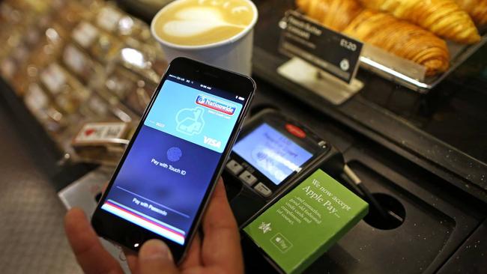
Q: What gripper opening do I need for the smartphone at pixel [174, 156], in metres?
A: approximately 0.068 m
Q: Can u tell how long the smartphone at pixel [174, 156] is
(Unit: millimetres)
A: approximately 145 mm
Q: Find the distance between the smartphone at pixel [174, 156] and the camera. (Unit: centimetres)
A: approximately 40.0 cm
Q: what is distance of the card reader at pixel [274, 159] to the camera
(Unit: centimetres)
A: approximately 42.4 cm
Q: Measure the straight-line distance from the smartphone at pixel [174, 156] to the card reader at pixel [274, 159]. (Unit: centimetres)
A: approximately 7.8 cm
